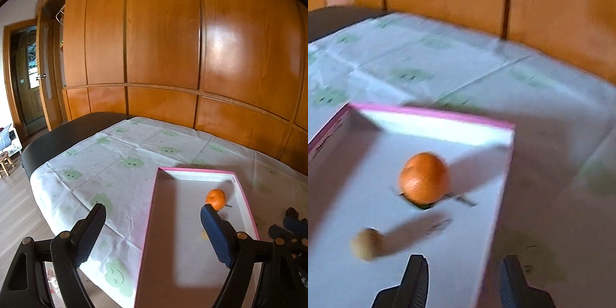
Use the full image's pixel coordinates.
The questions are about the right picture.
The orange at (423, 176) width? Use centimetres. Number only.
4.3
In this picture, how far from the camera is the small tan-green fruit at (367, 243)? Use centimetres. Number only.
21.8
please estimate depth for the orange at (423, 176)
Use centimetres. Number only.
23.8
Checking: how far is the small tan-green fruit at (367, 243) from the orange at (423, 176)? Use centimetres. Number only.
6.6
